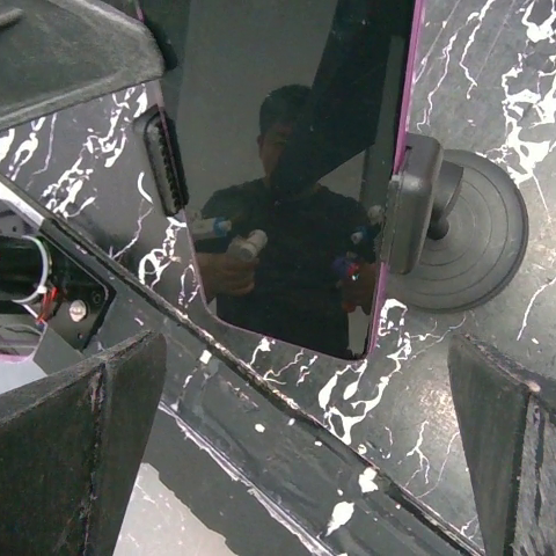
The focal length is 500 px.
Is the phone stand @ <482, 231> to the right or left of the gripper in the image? right
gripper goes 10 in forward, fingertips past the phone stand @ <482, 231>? Yep.
